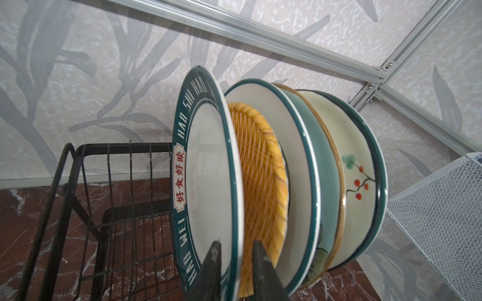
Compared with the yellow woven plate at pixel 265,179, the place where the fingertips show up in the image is lower.
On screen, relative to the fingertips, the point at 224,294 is lower.
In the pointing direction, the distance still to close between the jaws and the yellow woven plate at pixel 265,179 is 0.046 metres.
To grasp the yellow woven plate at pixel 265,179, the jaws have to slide right.
